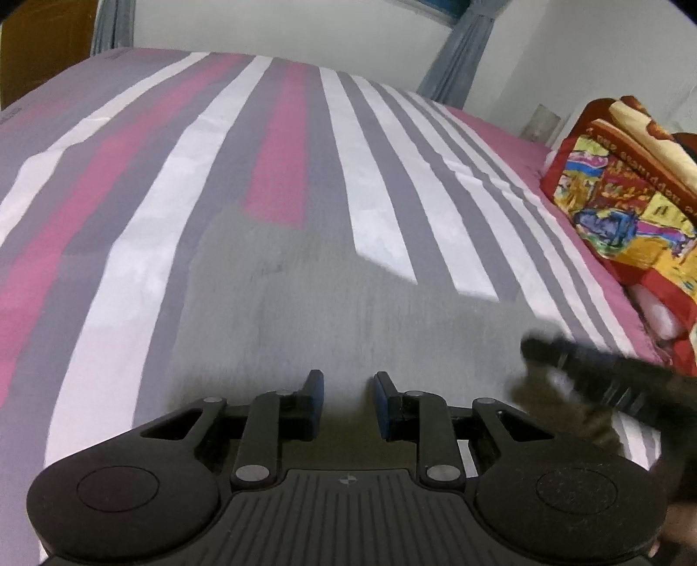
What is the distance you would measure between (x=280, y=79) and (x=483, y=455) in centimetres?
77.7

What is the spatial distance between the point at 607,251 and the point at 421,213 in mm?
510

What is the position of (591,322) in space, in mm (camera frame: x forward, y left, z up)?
(349, -338, -25)

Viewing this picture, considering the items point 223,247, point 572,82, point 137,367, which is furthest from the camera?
point 572,82

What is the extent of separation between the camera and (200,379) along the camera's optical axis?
0.150 metres

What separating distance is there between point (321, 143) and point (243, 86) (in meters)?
0.282

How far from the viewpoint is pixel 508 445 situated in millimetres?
66

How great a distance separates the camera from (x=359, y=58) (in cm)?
128.9

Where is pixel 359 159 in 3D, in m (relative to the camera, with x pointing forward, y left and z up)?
(0.391, -0.014, 0.192)

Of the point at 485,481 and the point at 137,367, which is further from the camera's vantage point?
the point at 137,367

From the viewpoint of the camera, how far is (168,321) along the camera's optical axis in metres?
0.172

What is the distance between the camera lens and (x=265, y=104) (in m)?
0.443

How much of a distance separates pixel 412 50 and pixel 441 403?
1.839m

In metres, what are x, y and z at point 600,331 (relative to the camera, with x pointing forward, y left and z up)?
(0.346, -0.355, -0.037)

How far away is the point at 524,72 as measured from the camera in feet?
4.089

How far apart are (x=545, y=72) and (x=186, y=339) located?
6.380 feet

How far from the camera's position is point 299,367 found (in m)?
0.165

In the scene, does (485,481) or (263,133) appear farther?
(263,133)

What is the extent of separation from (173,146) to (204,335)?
262 mm

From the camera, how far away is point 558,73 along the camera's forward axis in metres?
1.041

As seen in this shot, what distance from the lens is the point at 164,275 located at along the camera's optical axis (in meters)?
0.191

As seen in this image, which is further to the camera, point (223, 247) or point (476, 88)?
point (476, 88)

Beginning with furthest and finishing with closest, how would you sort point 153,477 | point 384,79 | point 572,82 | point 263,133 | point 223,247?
point 384,79
point 572,82
point 263,133
point 223,247
point 153,477
